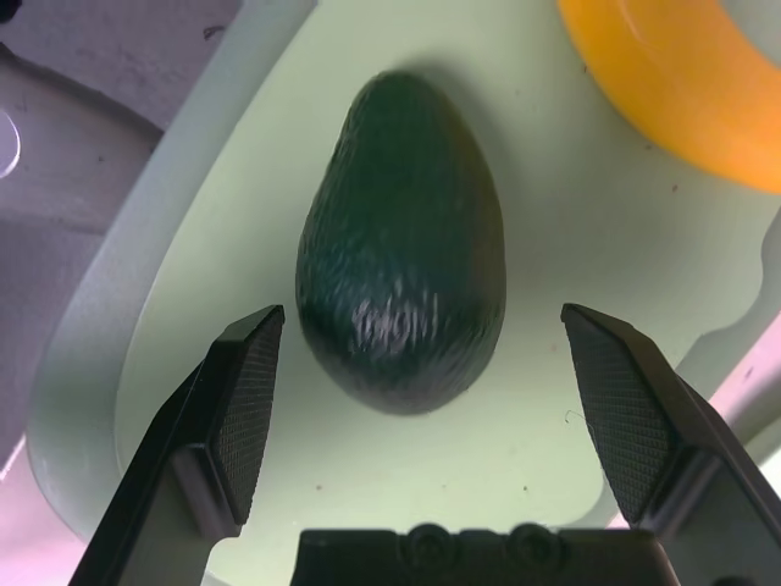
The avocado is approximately two inches in width.
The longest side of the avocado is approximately four inches.
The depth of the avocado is four inches.
